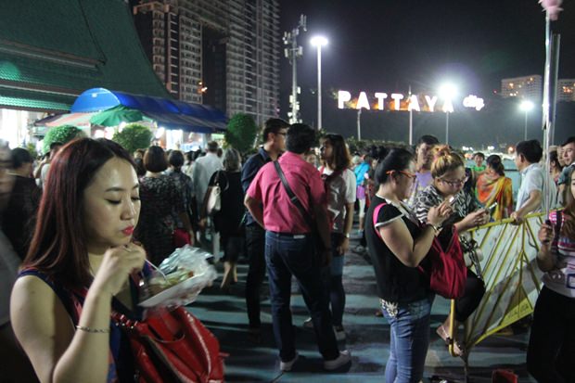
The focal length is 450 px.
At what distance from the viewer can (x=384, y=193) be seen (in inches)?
110

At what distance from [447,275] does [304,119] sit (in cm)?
7652

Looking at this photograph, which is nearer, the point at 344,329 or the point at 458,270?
the point at 458,270

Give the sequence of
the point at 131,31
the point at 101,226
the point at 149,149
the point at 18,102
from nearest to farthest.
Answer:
the point at 101,226, the point at 149,149, the point at 18,102, the point at 131,31

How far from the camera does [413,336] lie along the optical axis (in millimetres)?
2705

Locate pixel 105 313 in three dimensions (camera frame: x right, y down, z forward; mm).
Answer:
(-500, 336, 1226)

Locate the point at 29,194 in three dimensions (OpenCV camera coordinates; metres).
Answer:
(-1.72, 0.02, 2.97)

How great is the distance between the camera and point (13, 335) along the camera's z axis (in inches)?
67.9

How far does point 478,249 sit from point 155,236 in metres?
3.17

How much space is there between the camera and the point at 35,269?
1274 millimetres

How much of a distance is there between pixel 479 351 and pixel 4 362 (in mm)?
4083

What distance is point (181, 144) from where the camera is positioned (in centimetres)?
1411

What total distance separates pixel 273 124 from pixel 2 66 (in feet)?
37.5

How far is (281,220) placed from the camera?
12.5 ft

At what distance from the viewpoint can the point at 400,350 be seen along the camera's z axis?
8.98 ft

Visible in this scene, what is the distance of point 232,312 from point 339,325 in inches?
56.2

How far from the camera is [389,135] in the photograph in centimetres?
7712

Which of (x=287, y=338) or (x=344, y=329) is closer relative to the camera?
(x=287, y=338)

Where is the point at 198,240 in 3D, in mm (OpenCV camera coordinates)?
(-1505, 835, 7594)

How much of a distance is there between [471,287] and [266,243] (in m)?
1.73

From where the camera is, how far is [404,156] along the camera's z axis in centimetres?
282

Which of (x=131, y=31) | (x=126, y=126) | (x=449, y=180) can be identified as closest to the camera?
(x=449, y=180)

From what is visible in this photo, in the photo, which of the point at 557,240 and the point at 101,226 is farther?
the point at 557,240
